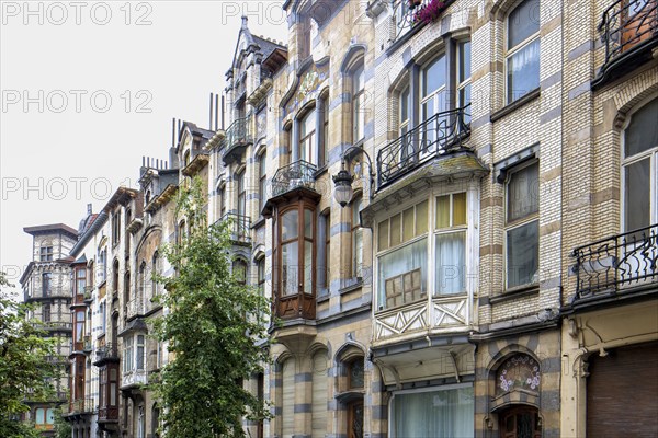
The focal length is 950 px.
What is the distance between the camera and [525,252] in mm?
17344

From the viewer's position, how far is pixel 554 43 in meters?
16.9

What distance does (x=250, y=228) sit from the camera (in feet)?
104

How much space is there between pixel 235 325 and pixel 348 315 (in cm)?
284

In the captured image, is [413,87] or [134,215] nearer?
[413,87]

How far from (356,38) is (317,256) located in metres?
6.04

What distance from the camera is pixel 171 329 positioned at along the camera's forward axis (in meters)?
23.3

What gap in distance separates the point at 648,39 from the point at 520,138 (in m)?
3.97

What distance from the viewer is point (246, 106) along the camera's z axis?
111ft

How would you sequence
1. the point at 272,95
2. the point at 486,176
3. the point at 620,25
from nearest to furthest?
1. the point at 620,25
2. the point at 486,176
3. the point at 272,95

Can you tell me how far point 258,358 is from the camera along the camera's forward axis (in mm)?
24438

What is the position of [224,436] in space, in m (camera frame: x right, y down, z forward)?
(-2.60, 5.40, 23.47)

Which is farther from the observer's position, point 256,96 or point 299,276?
point 256,96

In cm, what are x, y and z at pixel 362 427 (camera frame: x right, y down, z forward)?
(82, 515, 2333)

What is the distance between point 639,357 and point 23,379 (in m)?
15.5

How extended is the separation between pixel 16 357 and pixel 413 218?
1051 cm

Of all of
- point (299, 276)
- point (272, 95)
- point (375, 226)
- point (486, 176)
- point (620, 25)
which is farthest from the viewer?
point (272, 95)

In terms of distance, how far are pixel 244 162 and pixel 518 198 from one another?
55.6 feet

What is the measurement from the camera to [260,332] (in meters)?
24.2

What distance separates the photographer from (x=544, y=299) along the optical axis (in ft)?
53.3

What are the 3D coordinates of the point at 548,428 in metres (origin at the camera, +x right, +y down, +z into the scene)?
(3.67, 3.50, 15.79)

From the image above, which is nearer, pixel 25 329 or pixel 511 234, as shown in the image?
pixel 511 234

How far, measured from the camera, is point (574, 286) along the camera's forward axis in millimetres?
15531
